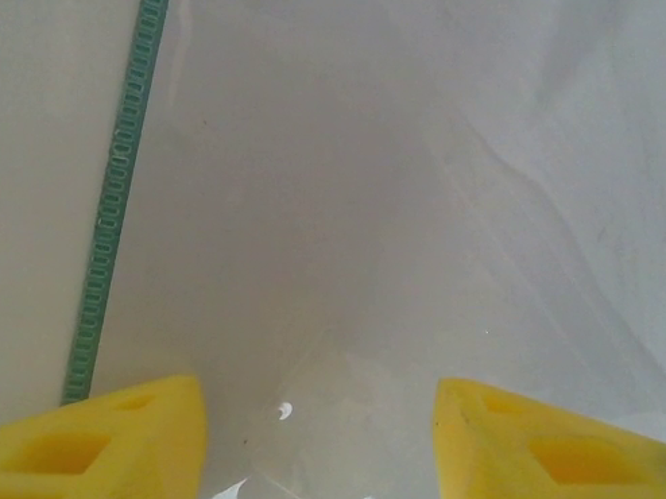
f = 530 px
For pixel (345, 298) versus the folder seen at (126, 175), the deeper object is pixel (345, 298).
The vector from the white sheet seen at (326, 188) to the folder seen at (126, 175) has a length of 3.7 centimeters.
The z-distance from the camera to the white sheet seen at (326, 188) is 10.1 centimeters.
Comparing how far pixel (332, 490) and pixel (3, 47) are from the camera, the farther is pixel (332, 490).
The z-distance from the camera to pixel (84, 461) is 7.1 centimeters.
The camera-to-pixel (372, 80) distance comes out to 10.3 centimeters.
